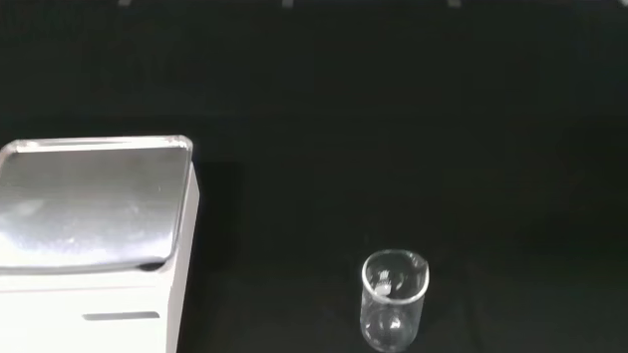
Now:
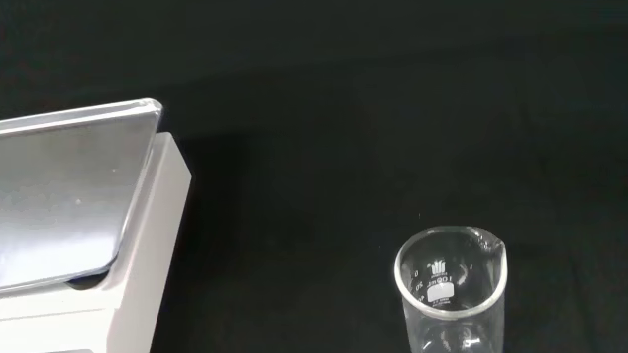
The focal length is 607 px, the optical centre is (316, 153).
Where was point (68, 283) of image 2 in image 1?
[138, 267]
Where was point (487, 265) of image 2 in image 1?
[416, 276]
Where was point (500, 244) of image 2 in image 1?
[425, 263]
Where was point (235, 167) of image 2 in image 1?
[231, 190]
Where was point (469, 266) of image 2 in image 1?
[405, 275]
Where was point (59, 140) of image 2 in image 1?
[112, 160]
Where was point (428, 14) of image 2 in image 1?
[375, 87]
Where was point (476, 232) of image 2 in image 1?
[411, 255]
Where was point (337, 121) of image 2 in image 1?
[307, 163]
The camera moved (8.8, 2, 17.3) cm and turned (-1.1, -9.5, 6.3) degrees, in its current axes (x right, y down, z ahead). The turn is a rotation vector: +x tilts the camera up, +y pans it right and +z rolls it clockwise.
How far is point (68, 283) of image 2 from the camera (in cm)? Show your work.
Same point in image 1: (138, 267)
Lens distortion: small
With the camera's turn undone = (138, 267) rotated by (1.1, 9.5, -6.3) degrees = (256, 264)
Disparity in x = 256 - 68 = 188 px
Pixels from centre = 256 - 316 = -60 px
Depth = (focal length × move right - pixels from centre × move ahead) / disparity = (607 × 8.8 - (-60) × 17.3) / 188 = (5341.6 - (-1038)) / 188 = 6379.6 / 188 = 33.9 cm
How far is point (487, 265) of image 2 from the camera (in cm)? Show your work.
Same point in image 1: (416, 276)
Lens distortion: small
With the camera's turn undone = (416, 276) rotated by (1.1, 9.5, -6.3) degrees = (536, 251)
Disparity in x = 536 - 487 = 49 px
Pixels from centre = 536 - 316 = 220 px
Depth = (focal length × move right - pixels from centre × move ahead) / disparity = (607 × 8.8 - 220 × 17.3) / 49 = (5341.6 - 3806) / 49 = 1535.6 / 49 = 31.3 cm
